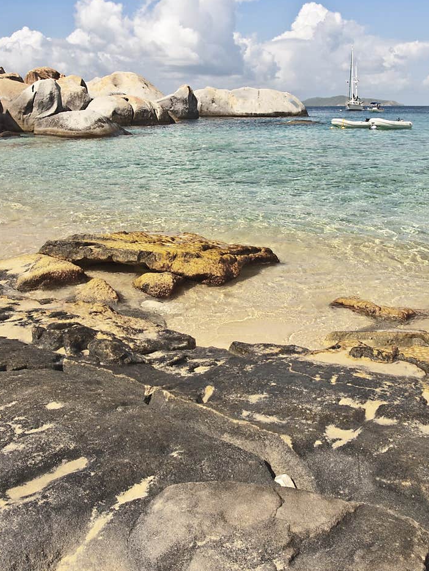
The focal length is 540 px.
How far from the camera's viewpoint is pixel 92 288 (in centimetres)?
595

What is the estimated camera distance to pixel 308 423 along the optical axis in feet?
9.70

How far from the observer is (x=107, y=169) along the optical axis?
56.5 feet

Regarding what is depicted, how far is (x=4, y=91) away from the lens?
33.5m

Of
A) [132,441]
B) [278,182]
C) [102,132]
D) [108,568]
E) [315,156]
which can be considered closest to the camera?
[108,568]

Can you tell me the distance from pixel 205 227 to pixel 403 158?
13.6 m

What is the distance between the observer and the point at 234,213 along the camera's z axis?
10.8m

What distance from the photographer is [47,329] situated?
430cm

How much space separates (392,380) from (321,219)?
7005mm

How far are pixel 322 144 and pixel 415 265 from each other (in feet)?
68.8

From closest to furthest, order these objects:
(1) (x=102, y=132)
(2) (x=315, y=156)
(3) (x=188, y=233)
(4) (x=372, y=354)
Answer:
(4) (x=372, y=354) < (3) (x=188, y=233) < (2) (x=315, y=156) < (1) (x=102, y=132)

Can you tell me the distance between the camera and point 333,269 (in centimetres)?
736

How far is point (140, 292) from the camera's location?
6.37 meters

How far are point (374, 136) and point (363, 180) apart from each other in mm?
19955

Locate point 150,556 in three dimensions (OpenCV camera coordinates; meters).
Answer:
(-0.23, 0.96, 1.90)

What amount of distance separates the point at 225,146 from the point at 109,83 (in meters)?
24.5

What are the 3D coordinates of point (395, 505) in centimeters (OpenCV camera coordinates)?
(79, 96, 233)

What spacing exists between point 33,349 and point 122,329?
86 cm

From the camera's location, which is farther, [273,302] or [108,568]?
[273,302]

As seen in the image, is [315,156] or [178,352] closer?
[178,352]

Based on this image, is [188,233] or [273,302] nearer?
[273,302]

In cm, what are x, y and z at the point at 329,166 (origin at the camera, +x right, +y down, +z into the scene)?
(390, -402, 1809)

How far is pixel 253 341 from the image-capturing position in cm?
500
